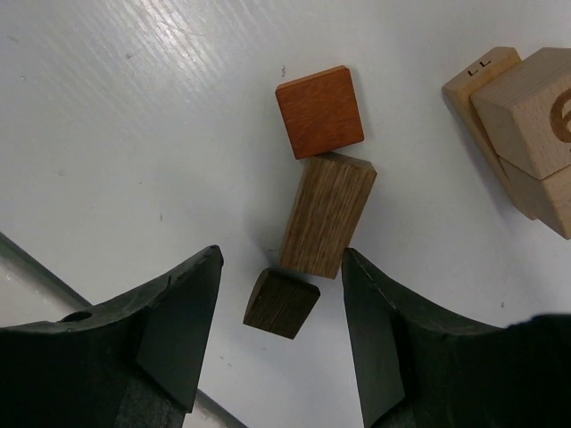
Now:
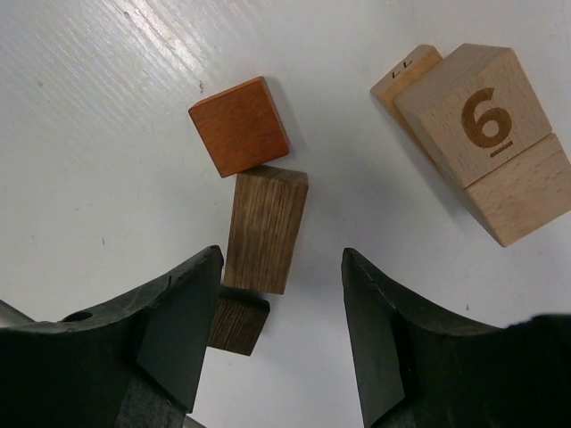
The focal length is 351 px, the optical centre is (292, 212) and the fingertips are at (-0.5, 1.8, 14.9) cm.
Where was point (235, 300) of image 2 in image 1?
[289, 282]
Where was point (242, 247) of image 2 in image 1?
[304, 230]
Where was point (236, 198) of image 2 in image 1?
[307, 180]
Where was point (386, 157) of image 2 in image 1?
[448, 152]
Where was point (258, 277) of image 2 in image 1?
[314, 260]
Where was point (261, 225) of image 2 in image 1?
[326, 208]
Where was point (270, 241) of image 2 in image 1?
[332, 225]
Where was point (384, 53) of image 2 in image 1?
[461, 52]
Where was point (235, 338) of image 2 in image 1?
[282, 320]
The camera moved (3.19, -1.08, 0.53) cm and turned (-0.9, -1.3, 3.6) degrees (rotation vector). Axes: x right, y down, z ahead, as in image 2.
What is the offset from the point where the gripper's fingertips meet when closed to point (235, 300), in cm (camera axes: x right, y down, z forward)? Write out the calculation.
Same point in image 1: (289, 282)
Lens distortion: small
Without the rotation = (289, 282) rotated by (0.9, 1.3, -3.6) degrees = (301, 276)
Shift in x = 301 - 235 = 66 px
Pixels from centre = 301 - 292 = 9 px
Depth = (focal length * move right - pixels from centre * move ahead) / shift = (351 * 3.19 - 9 * 0.53) / 66 = (1119.69 - 4.77) / 66 = 1114.92 / 66 = 16.9 cm
Right of the camera = (x - centre x) * depth / focal length = (235 - 292) * 16.9 / 351 = -2.7 cm
Down from the camera = (y - centre y) * depth / focal length = (300 - 212) * 16.9 / 351 = 4.2 cm
From the fingertips = (right, down, depth) - fingertips = (-2.7, 4.2, 16.9) - (-0.5, 1.8, 14.9) = (-2.2, 2.4, 2.0) cm
Would the fingertips close on that exact spot? no
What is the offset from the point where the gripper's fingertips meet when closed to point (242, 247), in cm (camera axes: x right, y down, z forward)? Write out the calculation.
Same point in image 1: (304, 230)
Lens distortion: small
Without the rotation = (304, 230) rotated by (0.9, 1.3, -3.6) degrees = (313, 223)
Shift in x = 313 - 242 = 71 px
Pixels from centre = 313 - 292 = 21 px
Depth = (focal length * move right - pixels from centre * move ahead) / shift = (351 * 3.19 - 21 * 0.53) / 71 = (1119.69 - 11.13) / 71 = 1108.56 / 71 = 15.6 cm
Right of the camera = (x - centre x) * depth / focal length = (242 - 292) * 15.6 / 351 = -2.2 cm
Down from the camera = (y - centre y) * depth / focal length = (247 - 212) * 15.6 / 351 = 1.6 cm
From the fingertips = (right, down, depth) - fingertips = (-2.2, 1.6, 15.6) - (-0.5, 1.8, 14.9) = (-1.7, -0.2, 0.7) cm
Would the fingertips close on that exact spot? maybe
